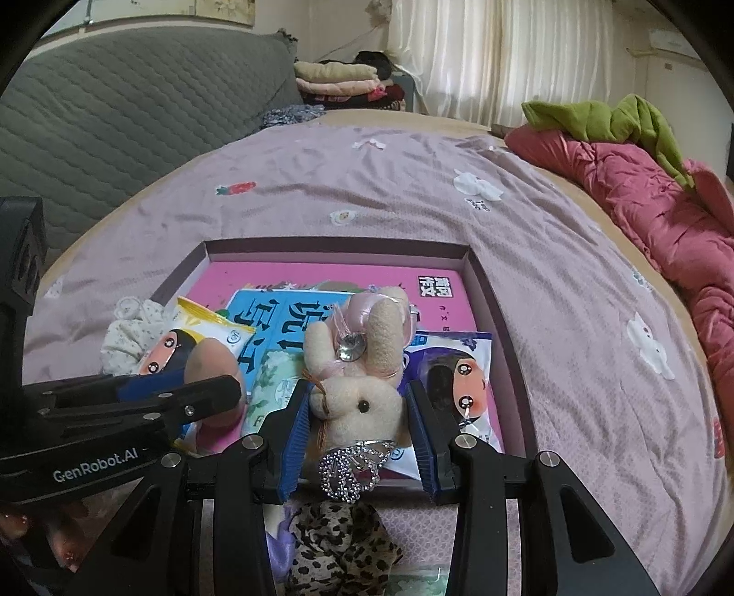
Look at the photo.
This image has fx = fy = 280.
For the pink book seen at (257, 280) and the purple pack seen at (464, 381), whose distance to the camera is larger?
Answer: It's the pink book.
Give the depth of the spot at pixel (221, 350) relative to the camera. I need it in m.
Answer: Roughly 0.144 m from the viewpoint.
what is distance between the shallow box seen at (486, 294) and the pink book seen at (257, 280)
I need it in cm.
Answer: Around 21.9 cm.
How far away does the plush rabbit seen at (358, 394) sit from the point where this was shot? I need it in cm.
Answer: Somewhere near 10.8 cm.
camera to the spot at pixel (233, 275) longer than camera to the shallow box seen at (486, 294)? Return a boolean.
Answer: True
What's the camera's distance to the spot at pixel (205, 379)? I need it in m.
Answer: I'd say 0.133 m.
